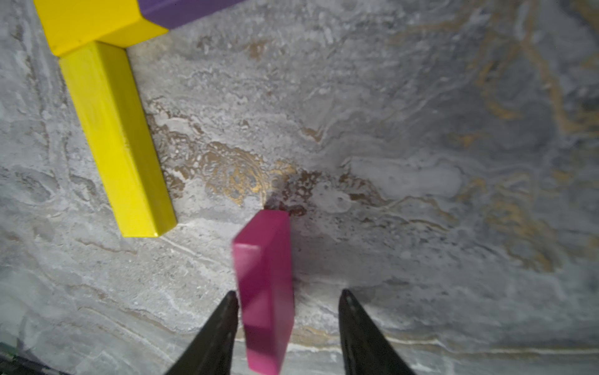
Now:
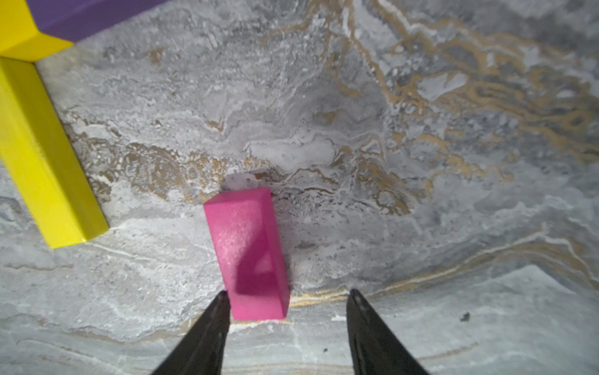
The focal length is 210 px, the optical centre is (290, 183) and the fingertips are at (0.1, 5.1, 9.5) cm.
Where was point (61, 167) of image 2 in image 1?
[142, 159]
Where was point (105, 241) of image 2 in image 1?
[171, 235]
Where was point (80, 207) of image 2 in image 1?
[155, 203]
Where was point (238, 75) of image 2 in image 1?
[353, 79]
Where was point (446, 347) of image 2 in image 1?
out of view
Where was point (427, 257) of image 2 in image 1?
[565, 328]
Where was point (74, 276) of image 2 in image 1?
[136, 261]
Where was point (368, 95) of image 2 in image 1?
[530, 118]
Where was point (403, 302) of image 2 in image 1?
[513, 370]
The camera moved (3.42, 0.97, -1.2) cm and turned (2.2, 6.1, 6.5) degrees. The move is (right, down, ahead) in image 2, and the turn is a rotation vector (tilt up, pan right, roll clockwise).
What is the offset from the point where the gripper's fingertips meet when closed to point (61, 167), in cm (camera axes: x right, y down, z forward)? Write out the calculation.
Match in image 1: (142, 159)
Lens distortion: small
Corrected for the turn = (142, 159) rotated by (-2.2, -6.1, -6.5) degrees = (105, 185)
Disparity in x = 105 - 61 = 44 px
Pixels from centre = 105 - 290 = -185 px
Depth = (focal length * move right - pixels from centre * move ahead) / disparity = (210 * 3.42 - (-185) * (-1.2)) / 44 = (718.2 - 222) / 44 = 496.2 / 44 = 11.3 cm
Right of the camera = (x - centre x) * depth / focal length = (61 - 290) * 11.3 / 210 = -12.3 cm
Down from the camera = (y - centre y) * depth / focal length = (167 - 183) * 11.3 / 210 = -0.9 cm
From the fingertips = (right, down, depth) - fingertips = (-12.3, -0.9, 11.3) - (0.1, 5.1, 9.5) = (-12.4, -6.0, 1.8) cm
Would the fingertips close on that exact spot? no
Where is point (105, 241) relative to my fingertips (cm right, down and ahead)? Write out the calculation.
Match in image 1: (171, 235)
Lens distortion: small
Corrected for the turn = (171, 235) rotated by (-2.2, -6.1, -6.5) degrees = (146, 263)
Disparity in x = 146 - 105 = 41 px
Pixels from centre = 146 - 290 = -144 px
Depth = (focal length * move right - pixels from centre * move ahead) / disparity = (210 * 3.42 - (-144) * (-1.2)) / 41 = (718.2 - 172.8) / 41 = 545.4 / 41 = 13.3 cm
Right of the camera: about -11.7 cm
Down from the camera: about 3.4 cm
From the fingertips = (right, down, depth) - fingertips = (-11.7, 3.4, 13.3) - (0.1, 5.1, 9.5) = (-11.8, -1.7, 3.8) cm
Would the fingertips close on that exact spot? no
